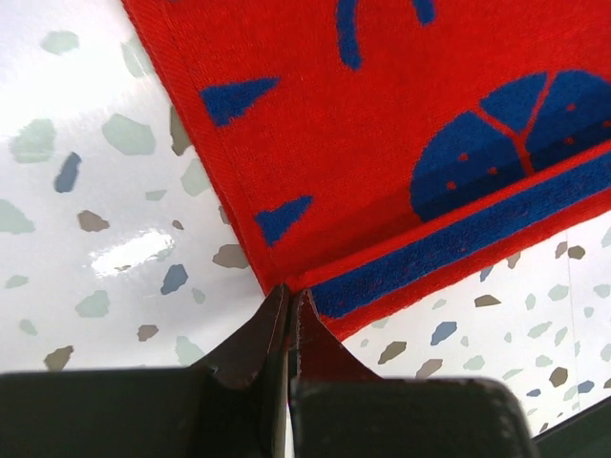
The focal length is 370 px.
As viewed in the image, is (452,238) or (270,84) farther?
(452,238)

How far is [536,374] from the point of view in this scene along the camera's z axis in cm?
24.8

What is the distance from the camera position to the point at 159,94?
13.5cm

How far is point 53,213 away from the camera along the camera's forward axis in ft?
0.461

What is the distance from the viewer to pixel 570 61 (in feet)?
0.540

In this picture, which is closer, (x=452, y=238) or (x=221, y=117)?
(x=221, y=117)

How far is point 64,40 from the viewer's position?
0.402ft

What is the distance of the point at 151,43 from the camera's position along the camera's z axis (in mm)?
126

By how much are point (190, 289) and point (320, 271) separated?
0.192 ft

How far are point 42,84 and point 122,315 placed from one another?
0.310 ft

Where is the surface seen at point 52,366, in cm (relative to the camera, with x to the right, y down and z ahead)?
(-11.4, 6.0, 16.3)

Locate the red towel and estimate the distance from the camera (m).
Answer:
(362,143), 0.155 m

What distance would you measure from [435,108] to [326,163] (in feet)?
0.173

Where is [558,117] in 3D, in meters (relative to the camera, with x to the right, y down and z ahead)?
(0.116, -0.053, 0.172)

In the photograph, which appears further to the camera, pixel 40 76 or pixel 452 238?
pixel 452 238

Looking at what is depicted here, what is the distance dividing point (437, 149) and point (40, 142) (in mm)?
156

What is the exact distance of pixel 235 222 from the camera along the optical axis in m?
0.156

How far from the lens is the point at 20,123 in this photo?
12.8 centimetres
